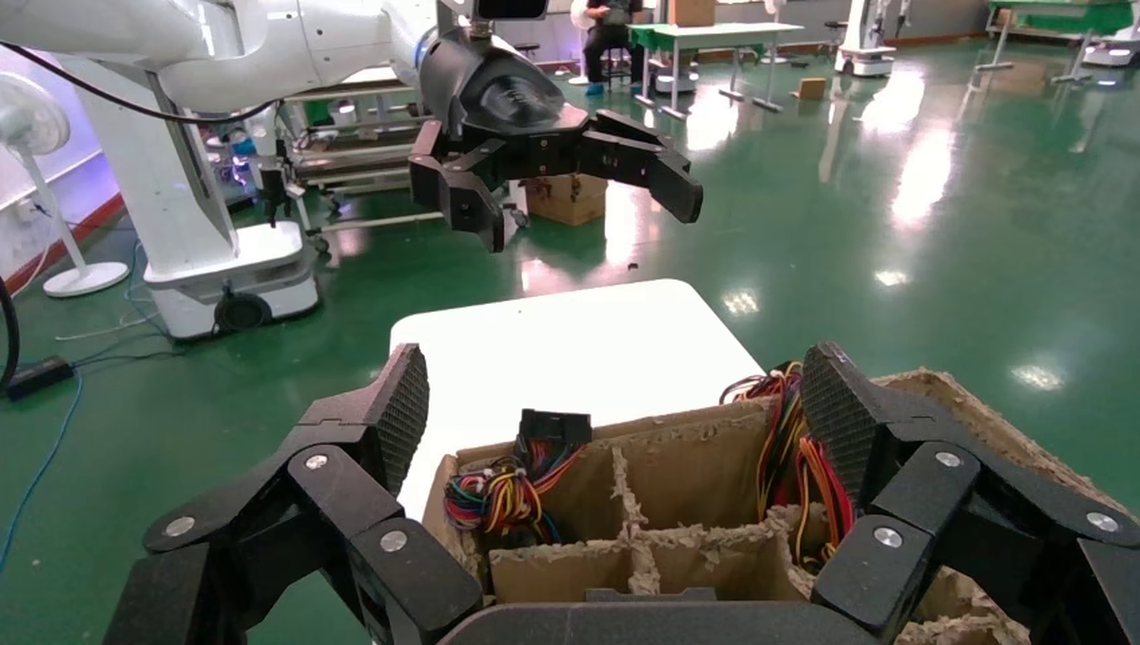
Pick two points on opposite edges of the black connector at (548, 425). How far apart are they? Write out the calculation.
Real span ≈ 5.1 cm
Edge pixels: (519, 423), (591, 430)
Span in the image = √((591 - 519)² + (430 - 423)²) = 72 px
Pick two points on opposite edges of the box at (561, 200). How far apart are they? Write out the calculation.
Real span ≈ 44.7 cm
Edge pixels: (527, 200), (604, 200)
Span in the image = 604 - 527 = 77 px
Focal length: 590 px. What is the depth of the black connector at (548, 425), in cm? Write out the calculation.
Depth = focal length · real span / span in the image = 590 · 5.1 / 72 = 41.8 cm
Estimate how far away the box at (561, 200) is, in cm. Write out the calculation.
Depth = focal length · real span / span in the image = 590 · 44.7 / 77 = 342.5 cm
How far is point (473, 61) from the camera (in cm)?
35.4
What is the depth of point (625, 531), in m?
0.367
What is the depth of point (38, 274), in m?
3.046
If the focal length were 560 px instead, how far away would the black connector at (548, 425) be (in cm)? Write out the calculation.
Depth = focal length · real span / span in the image = 560 · 5.1 / 72 = 39.7 cm
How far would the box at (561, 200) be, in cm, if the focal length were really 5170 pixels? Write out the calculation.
Depth = focal length · real span / span in the image = 5170 · 44.7 / 77 = 3001.3 cm
